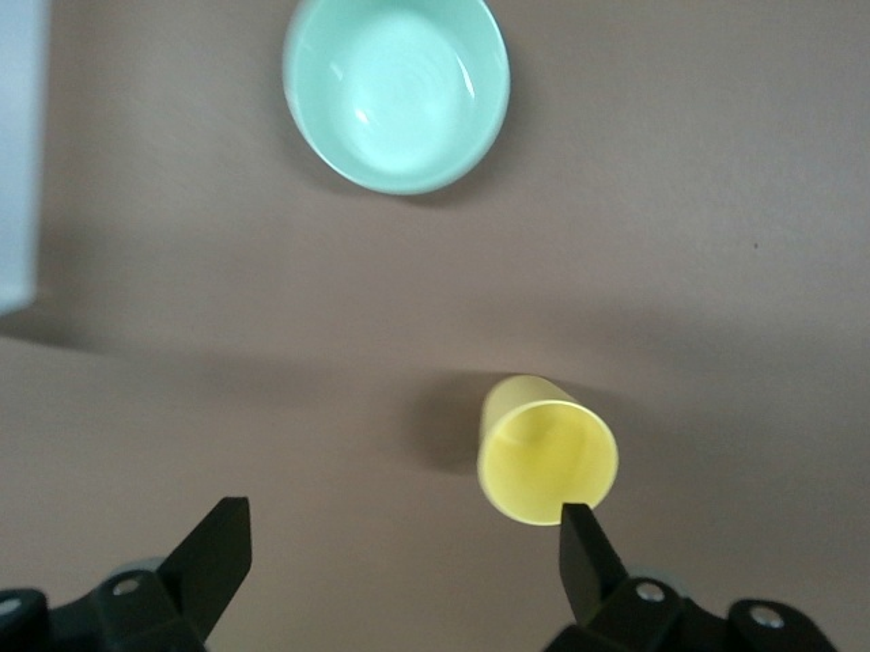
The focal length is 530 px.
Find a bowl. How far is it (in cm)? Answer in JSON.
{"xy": [397, 93], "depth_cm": 32.4}
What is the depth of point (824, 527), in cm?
39.8
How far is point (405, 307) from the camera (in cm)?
35.7
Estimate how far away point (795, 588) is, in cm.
40.9
